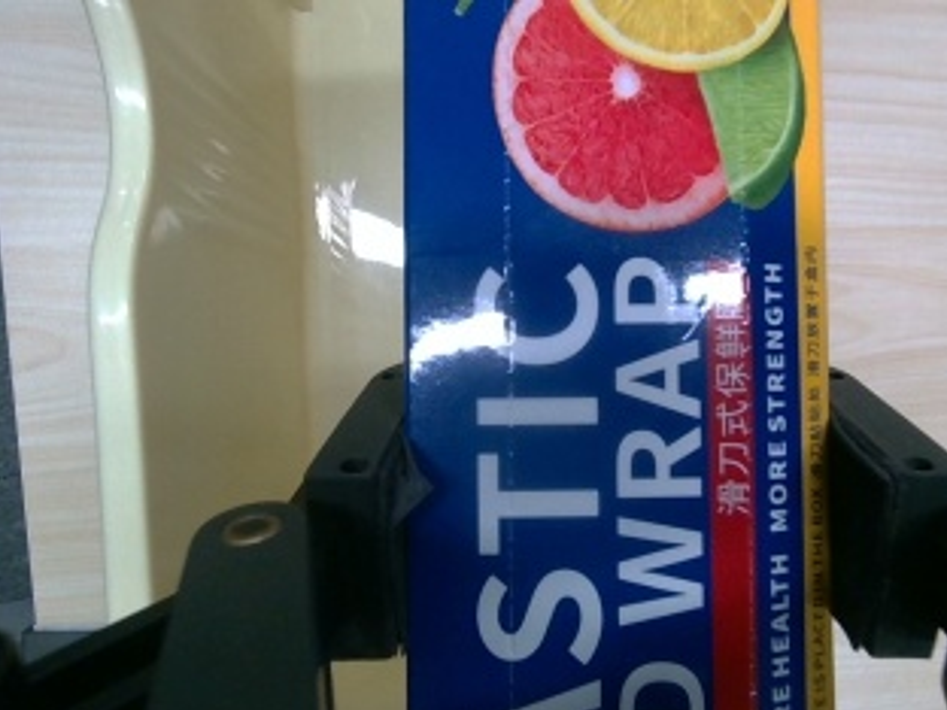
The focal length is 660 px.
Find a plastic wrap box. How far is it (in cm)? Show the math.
Pixel: (605, 377)
Edge pixels: (405, 364), (827, 364)
Span in the image = 827 − 405 = 422 px
Physical span ≈ 5.3 cm
Distance from the camera = focal length × physical span / span in the image = 660 × 5.3 / 422 = 8.3 cm
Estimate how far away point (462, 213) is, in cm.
8.2
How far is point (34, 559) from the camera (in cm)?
29.7
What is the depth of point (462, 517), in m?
0.081
